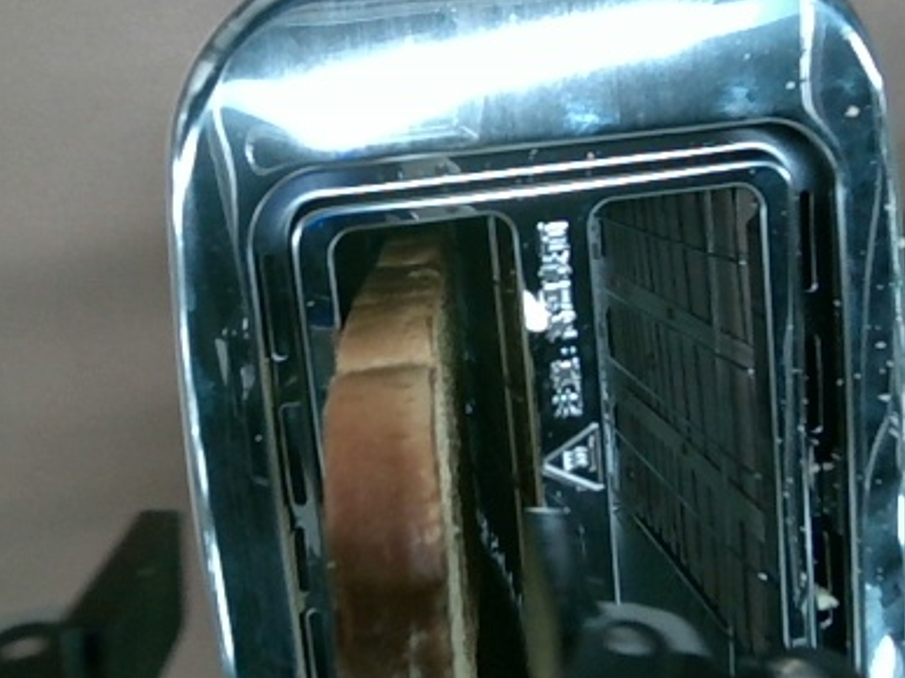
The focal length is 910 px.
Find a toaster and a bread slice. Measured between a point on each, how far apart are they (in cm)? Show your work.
Toaster: pixel (632, 111), depth ~ 17.6 cm
Bread slice: pixel (394, 457), depth ~ 14.6 cm
Offset in the image plane ~ 7.5 cm
Depth offset = 17.6 - 14.6 = 3.0 cm
Total distance = sqrt(offset in the image plane**2 + depth offset**2) = sqrt(7.5**2 + 3.0**2) = 8.1 cm
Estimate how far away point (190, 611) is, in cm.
37.1
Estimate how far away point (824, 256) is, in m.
0.185
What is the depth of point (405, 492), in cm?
14.3
